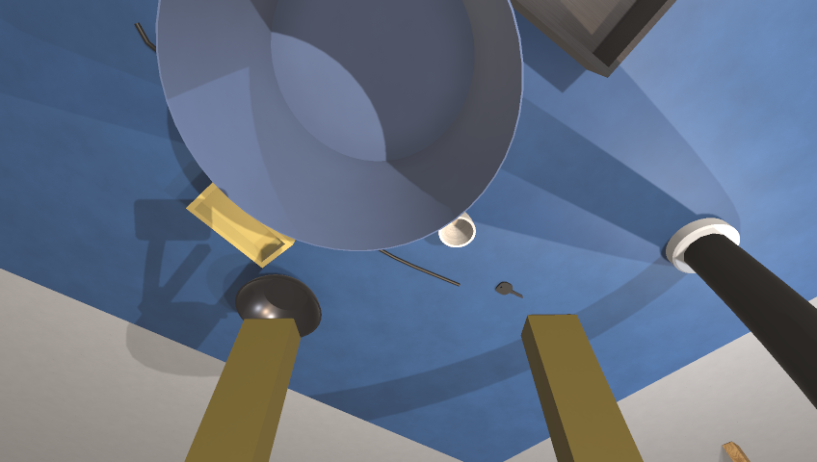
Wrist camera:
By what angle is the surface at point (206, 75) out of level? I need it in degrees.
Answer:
90
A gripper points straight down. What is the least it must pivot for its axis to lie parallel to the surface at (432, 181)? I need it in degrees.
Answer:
1
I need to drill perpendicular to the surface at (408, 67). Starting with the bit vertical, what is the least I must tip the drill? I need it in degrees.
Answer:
0
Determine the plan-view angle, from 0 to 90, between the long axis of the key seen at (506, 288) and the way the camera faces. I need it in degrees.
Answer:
61
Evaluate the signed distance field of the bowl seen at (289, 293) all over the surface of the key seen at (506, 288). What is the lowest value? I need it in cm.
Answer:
29.0
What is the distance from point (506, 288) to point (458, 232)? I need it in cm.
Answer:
15.0
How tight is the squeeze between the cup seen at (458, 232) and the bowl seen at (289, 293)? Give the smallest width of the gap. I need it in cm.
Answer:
22.4
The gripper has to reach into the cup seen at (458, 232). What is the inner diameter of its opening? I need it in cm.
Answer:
4.4
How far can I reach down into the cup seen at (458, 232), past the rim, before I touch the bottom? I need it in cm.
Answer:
4.1
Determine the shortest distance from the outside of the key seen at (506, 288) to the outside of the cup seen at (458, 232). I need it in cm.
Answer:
13.1
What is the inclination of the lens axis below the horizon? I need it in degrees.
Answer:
57
